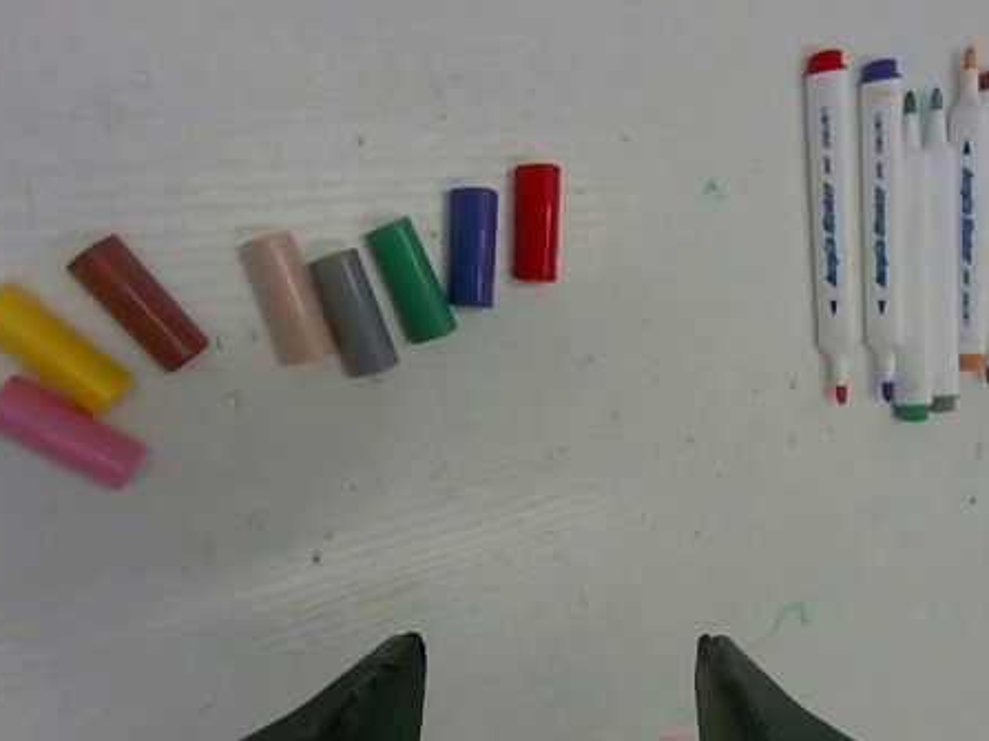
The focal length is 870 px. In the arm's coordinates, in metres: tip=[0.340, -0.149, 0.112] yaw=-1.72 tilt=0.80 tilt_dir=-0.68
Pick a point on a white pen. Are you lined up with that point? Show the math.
White pen: pixel (824, 87)
Spot straight below the gripper: (415, 534)
Offset right in the picture ~ 0.131 m
Offset up in the picture ~ 0.132 m
Picture right, in the arm's axes = (cos(yaw), sin(yaw)) = (cos(-1.72), sin(-1.72)) = (-0.149, -0.989)
Picture up, in the arm's axes = (-sin(yaw), cos(yaw)) = (0.989, -0.149)
Move = offset right * picture right + offset up * picture up = 0.131 * (-0.149, -0.989) + 0.132 * (0.989, -0.149) = (0.111, -0.149) m
New position = tip + move = (0.340, -0.149) + (0.111, -0.149) = (0.451, -0.298) m
Length of the move = sqrt(0.111**2 + (-0.149)**2) = 0.186 m
Lined up (within 0.02 m)? 0.186 >= 0.02, so no
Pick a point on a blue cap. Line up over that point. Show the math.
Blue cap: pixel (470, 202)
Spot straight below the gripper: (415, 534)
Offset right in the picture ~ 0.014 m
Offset up in the picture ~ 0.087 m
Picture right, in the arm's axes = (cos(yaw), sin(yaw)) = (cos(-1.72), sin(-1.72)) = (-0.149, -0.989)
Picture up, in the arm's axes = (-sin(yaw), cos(yaw)) = (0.989, -0.149)
Move = offset right * picture right + offset up * picture up = 0.014 * (-0.149, -0.989) + 0.087 * (0.989, -0.149) = (0.084, -0.027) m
New position = tip + move = (0.340, -0.149) + (0.084, -0.027) = (0.424, -0.176) m
Length of the move = sqrt(0.084**2 + (-0.027)**2) = 0.088 m
Already lined up (within 0.02 m)? 0.088 >= 0.02, so no
